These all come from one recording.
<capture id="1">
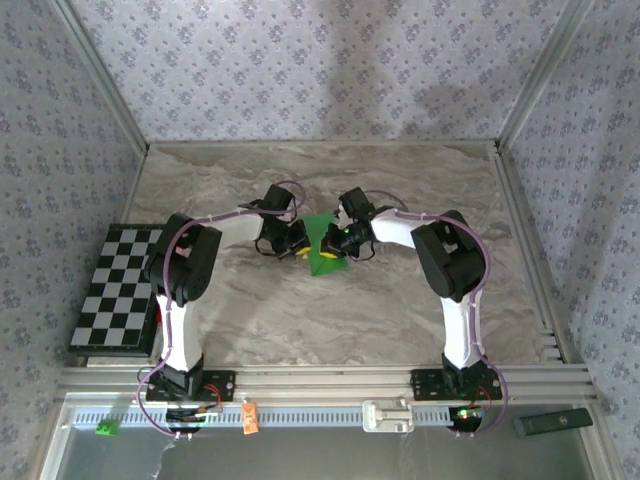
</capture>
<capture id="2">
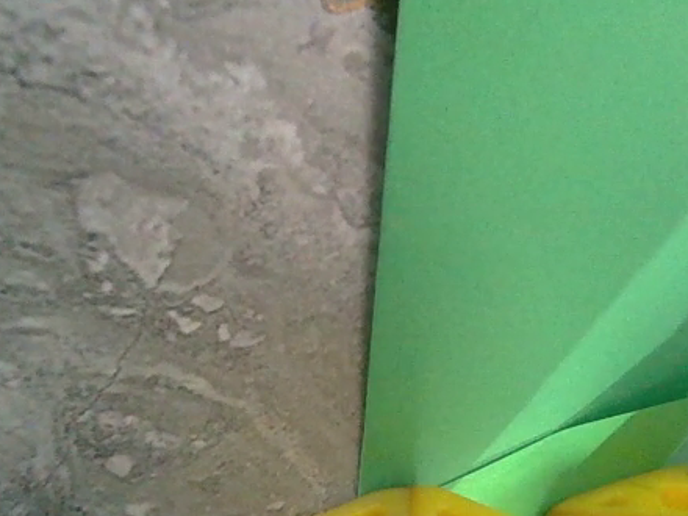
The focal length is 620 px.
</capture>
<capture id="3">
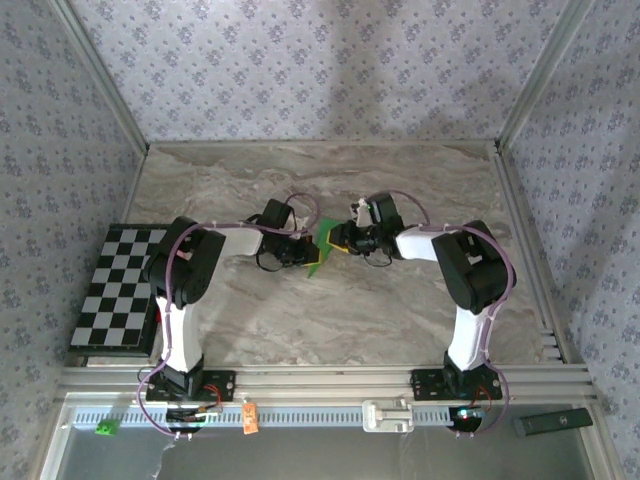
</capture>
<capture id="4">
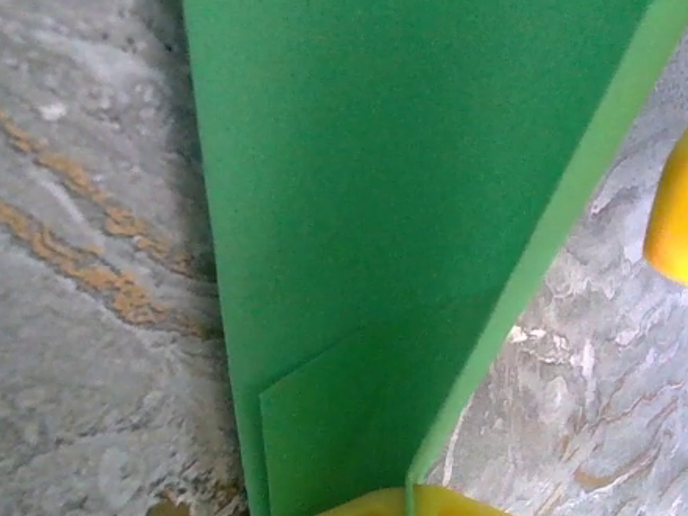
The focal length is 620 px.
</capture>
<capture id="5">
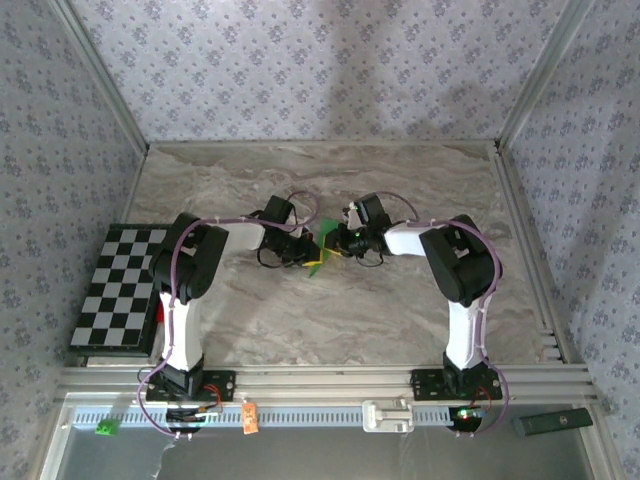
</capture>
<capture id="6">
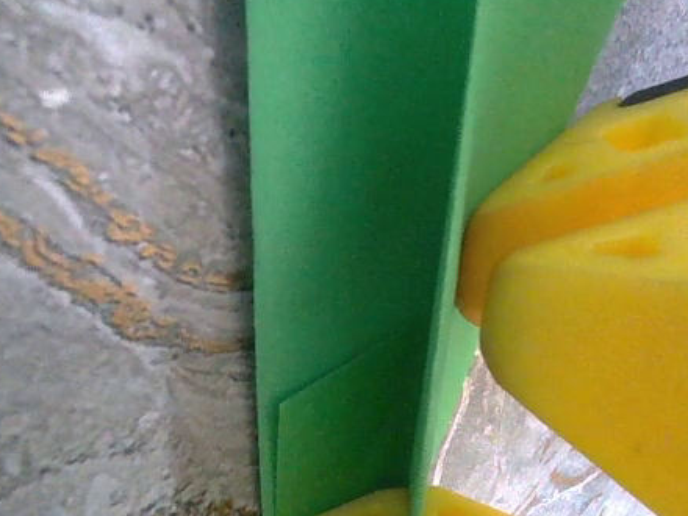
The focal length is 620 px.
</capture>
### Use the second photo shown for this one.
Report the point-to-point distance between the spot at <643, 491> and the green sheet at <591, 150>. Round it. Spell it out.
Seven centimetres

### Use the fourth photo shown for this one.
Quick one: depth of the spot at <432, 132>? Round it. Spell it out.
Eight centimetres

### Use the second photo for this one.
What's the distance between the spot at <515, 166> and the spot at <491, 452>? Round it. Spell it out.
Five centimetres

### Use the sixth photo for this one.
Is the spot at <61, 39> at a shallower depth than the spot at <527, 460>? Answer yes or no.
Yes

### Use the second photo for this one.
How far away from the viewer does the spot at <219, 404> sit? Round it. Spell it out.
Seven centimetres

